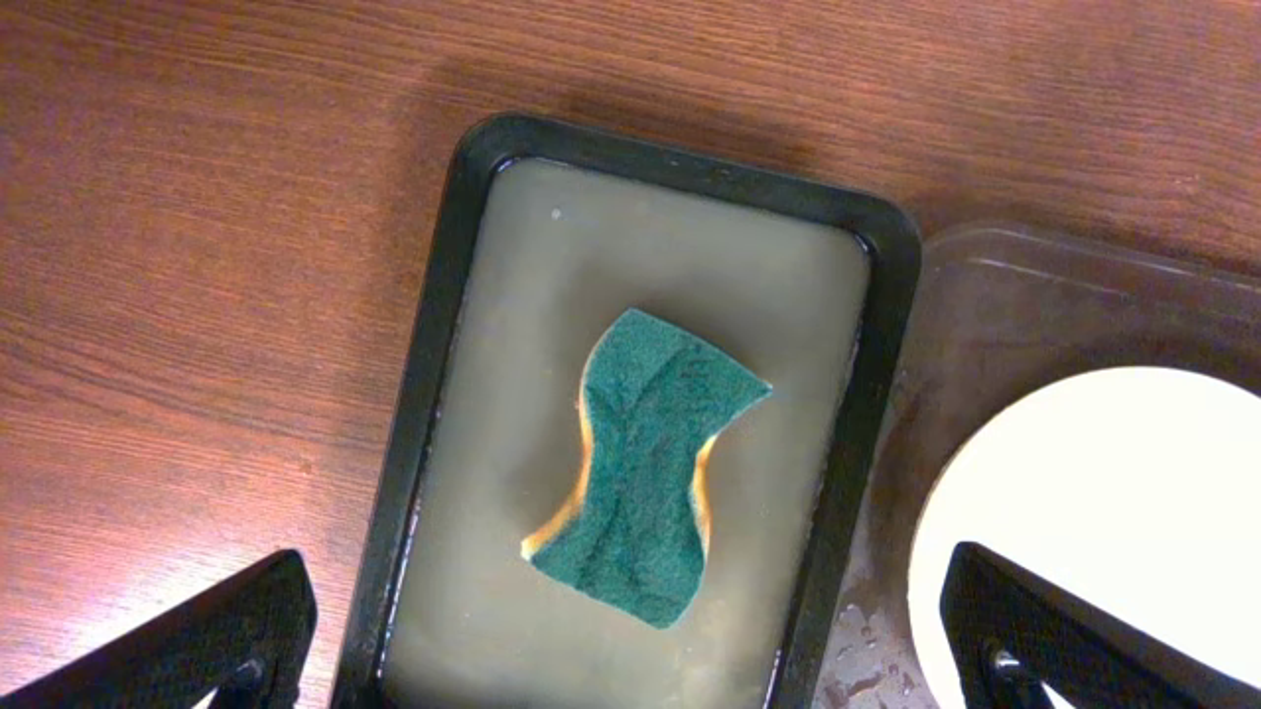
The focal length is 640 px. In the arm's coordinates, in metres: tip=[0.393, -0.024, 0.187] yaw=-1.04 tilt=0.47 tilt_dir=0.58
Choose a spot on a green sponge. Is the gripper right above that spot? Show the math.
Green sponge: at (651, 463)
Spot straight below the gripper: (638, 445)
Gap right in the image ≈ 0.005 m
Gap up in the image ≈ -0.007 m
Image right, in the arm's axes = (cos(yaw), sin(yaw)) = (cos(-1.04), sin(-1.04)) = (0.506, -0.862)
Image up, in the arm's axes = (-sin(yaw), cos(yaw)) = (0.862, 0.506)
Move = gap right * image right + gap up * image up = 0.005 * (0.506, -0.862) + (-0.007) * (0.862, 0.506) = (-0.004, -0.008) m
Goal = tip + move = (0.393, -0.024) + (-0.004, -0.008) = (0.389, -0.032) m
Distance to move = sqrt((-0.004)^2 + (-0.008)^2) = 0.009 m
Lined up (within 0.02 m)? 0.009 < 0.02, so yes
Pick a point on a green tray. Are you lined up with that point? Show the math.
Green tray: at (424, 355)
Spot straight below the gripper: (638, 445)
Gap right in the image ≈ -0.092 m
Gap up in the image ≈ 0.035 m
Image right, in the arm's axes = (cos(yaw), sin(yaw)) = (cos(-1.04), sin(-1.04)) = (0.506, -0.862)
Image up, in the arm's axes = (-sin(yaw), cos(yaw)) = (0.862, 0.506)
Move = gap right * image right + gap up * image up = -0.092 * (0.506, -0.862) + 0.035 * (0.862, 0.506) = (-0.016, 0.097) m
Goal = tip + move = (0.393, -0.024) + (-0.016, 0.097) = (0.377, 0.073) m
Distance to move = sqrt((-0.016)^2 + 0.097^2) = 0.098 m
Lined up (within 0.02 m)? 0.098 >= 0.02, so no
